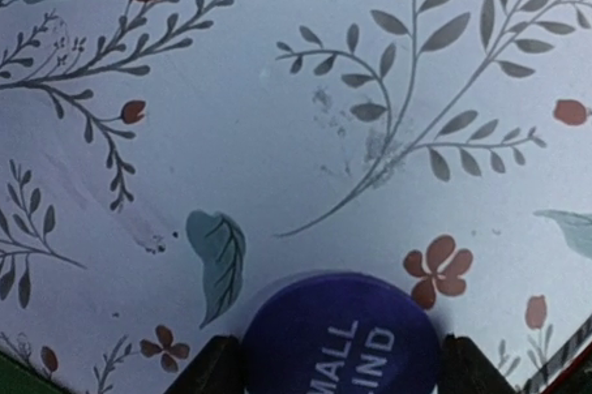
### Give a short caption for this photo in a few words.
Poker button on a botanical-print surface

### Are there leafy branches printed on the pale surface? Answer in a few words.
Yes, there are.

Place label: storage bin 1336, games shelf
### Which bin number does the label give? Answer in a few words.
Bin 1336

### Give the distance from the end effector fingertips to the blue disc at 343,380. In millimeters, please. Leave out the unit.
6

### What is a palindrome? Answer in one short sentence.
A palindrome is a word or phrase that reads the same forwards and backwards.

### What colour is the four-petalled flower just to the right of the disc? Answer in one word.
Red

